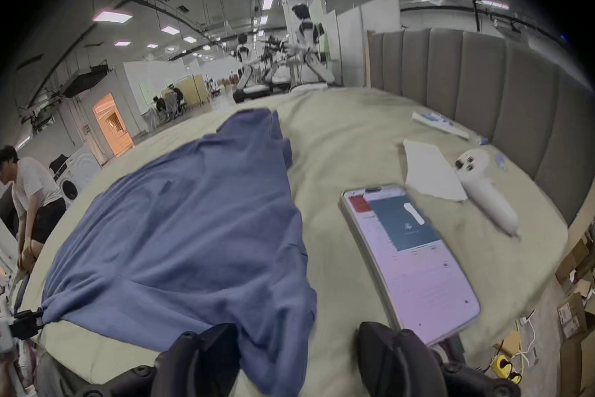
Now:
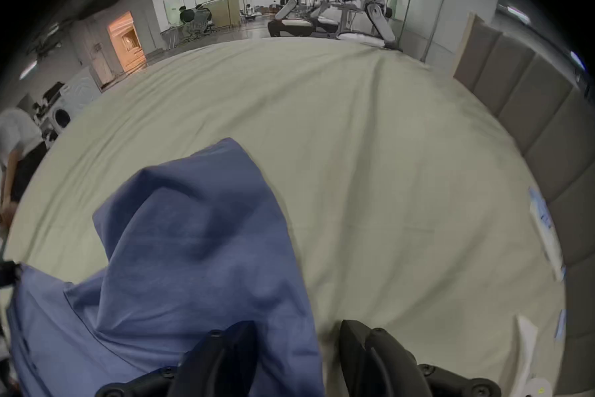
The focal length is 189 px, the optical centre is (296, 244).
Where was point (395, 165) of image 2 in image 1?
[294, 126]
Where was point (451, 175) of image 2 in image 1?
[326, 120]
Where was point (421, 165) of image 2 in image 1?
[308, 123]
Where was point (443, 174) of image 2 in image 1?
[321, 121]
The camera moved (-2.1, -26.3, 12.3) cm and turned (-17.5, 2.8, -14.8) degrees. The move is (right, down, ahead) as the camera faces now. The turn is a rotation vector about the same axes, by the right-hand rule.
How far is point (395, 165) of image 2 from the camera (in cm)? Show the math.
Same point in image 1: (294, 126)
Lens distortion: too large to triangulate
Estimated depth ≈ 12.8 cm
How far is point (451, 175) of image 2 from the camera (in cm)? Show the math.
Same point in image 1: (326, 120)
Lens distortion: too large to triangulate
Estimated depth ≈ 13.3 cm
